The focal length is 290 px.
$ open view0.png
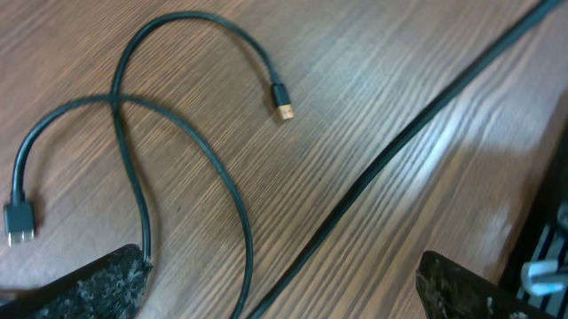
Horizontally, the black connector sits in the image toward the left.
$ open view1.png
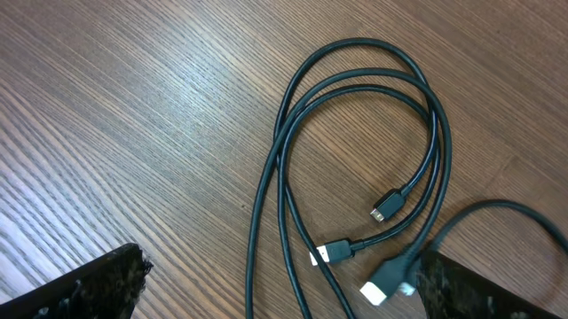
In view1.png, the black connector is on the right.
